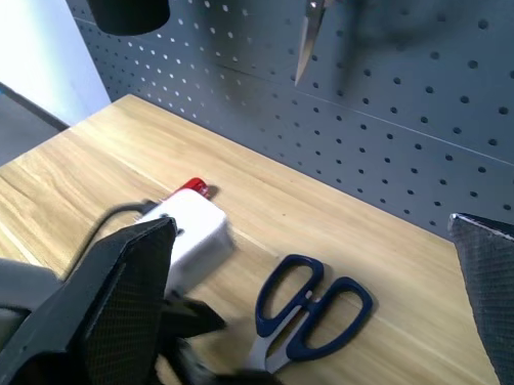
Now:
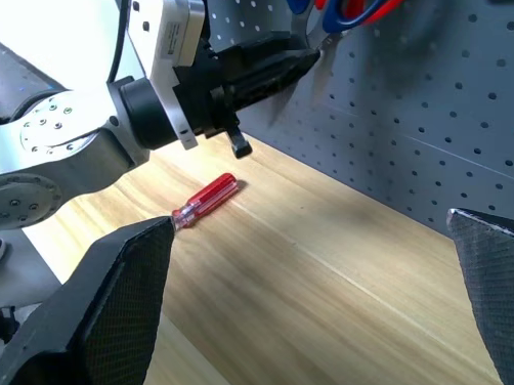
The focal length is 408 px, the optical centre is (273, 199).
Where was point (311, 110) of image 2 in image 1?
[291, 102]
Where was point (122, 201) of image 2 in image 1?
[73, 215]
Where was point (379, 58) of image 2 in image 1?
[373, 36]
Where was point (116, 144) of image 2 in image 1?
moved
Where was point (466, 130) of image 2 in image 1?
[478, 118]
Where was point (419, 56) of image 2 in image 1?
[423, 31]
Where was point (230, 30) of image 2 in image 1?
[195, 12]
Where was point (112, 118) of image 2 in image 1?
moved
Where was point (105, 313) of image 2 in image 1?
on the gripper
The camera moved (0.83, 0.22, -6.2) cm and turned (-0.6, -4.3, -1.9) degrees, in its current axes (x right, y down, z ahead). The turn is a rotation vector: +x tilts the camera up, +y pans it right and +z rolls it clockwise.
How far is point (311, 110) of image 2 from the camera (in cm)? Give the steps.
Same point in image 1: (291, 102)
Lens distortion: small
With the camera's turn undone = (291, 102) rotated by (0.6, 4.3, 1.9) degrees = (325, 98)
Parallax in x = 325 - 311 = 14 px
Pixels from centre = 325 - 273 = 52 px
Depth = (focal length * move right - pixels from centre * move ahead) / parallax = (408 * 0.83 - 52 * (-6.2)) / 14 = (338.64 - (-322.4)) / 14 = 661.04 / 14 = 47.2 cm
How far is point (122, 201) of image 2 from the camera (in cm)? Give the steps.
Same point in image 1: (73, 215)
Lens distortion: small
With the camera's turn undone = (73, 215) rotated by (0.6, 4.3, 1.9) degrees = (109, 204)
Parallax in x = 109 - 122 = -13 px
Pixels from centre = 109 - 273 = -164 px
Depth = (focal length * move right - pixels from centre * move ahead) / parallax = (408 * 0.83 - (-164) * (-6.2)) / (-13) = (338.64 - 1016.8) / (-13) = -678.16 / (-13) = 52.2 cm
